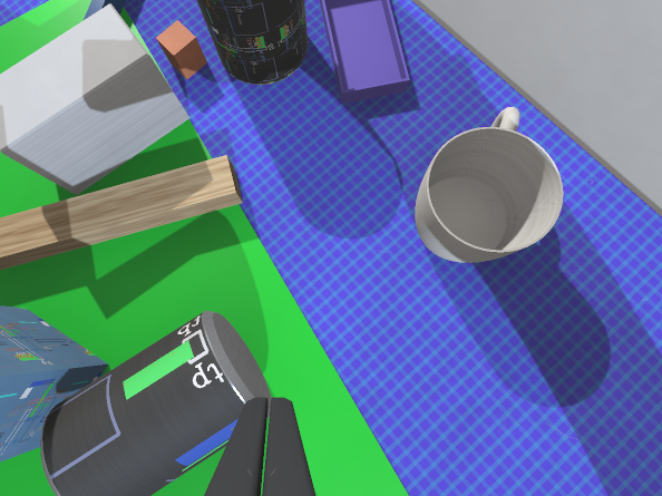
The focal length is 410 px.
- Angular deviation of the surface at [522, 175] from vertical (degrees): 4
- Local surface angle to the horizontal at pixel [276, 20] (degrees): 90
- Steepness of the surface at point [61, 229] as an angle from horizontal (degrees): 0
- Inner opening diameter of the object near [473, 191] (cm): 7.3
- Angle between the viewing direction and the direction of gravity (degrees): 12
